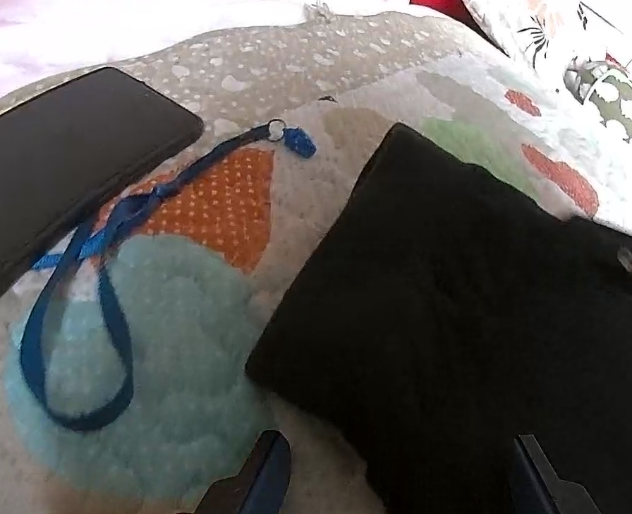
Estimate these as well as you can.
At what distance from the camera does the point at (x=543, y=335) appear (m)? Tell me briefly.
0.146m, roughly.
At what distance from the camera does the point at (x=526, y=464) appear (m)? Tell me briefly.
0.086m, roughly.
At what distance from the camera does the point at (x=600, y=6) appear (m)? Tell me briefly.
1.466m, roughly.
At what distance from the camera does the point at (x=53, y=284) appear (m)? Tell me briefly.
0.123m, roughly.
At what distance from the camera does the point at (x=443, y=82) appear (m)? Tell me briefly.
0.370m, roughly.
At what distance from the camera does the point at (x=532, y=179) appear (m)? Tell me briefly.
0.303m, roughly.
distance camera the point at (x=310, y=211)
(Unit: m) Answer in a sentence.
The camera is 0.187m from the point at (x=310, y=211).
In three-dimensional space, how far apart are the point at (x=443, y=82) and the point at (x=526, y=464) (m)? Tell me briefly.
About 0.361m apart.
